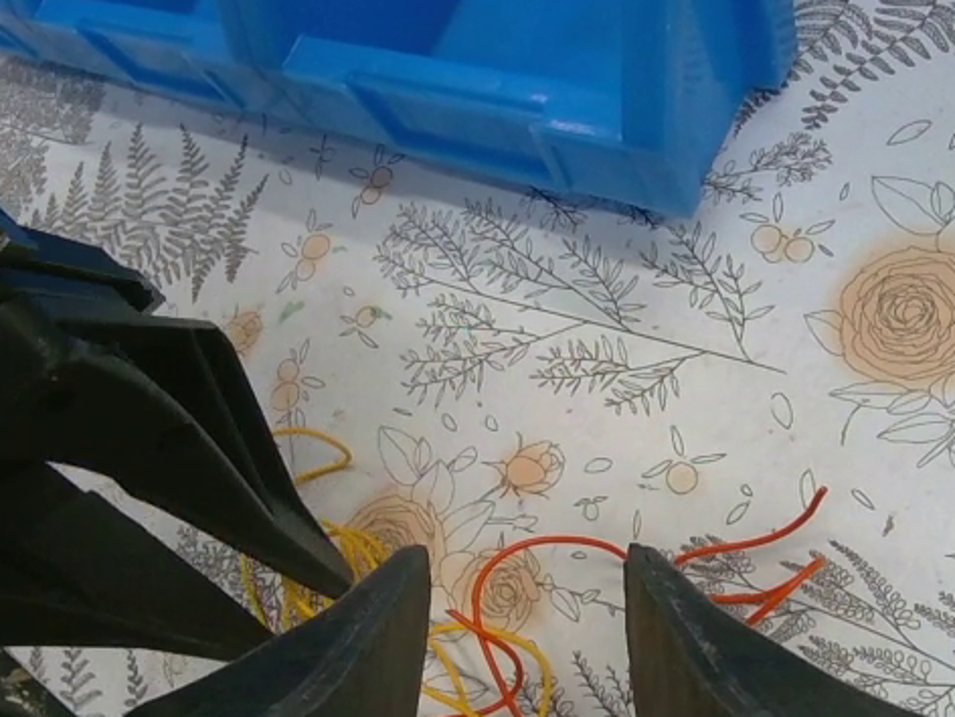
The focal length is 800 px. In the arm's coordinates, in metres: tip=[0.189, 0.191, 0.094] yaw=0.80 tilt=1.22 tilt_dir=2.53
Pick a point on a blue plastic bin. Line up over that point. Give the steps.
Blue plastic bin: at (502, 41)
Going straight down, the gripper lands at: (642, 618)
Gap right in the image ≈ -0.041 m
Gap up in the image ≈ 0.212 m
Image right, in the arm's axes = (cos(yaw), sin(yaw)) = (cos(0.80), sin(0.80)) = (0.697, 0.717)
Image up, in the arm's axes = (-sin(yaw), cos(yaw)) = (-0.717, 0.697)
Move = gap right × image right + gap up × image up = -0.041 × (0.697, 0.717) + 0.212 × (-0.717, 0.697) = (-0.181, 0.118) m
Target = tip + move = (0.189, 0.191) + (-0.181, 0.118) = (0.008, 0.309) m
Length of the move = √((-0.181)² + 0.118²) = 0.216 m
Lined up already (within 0.02 m)? 0.216 ≥ 0.02, so no
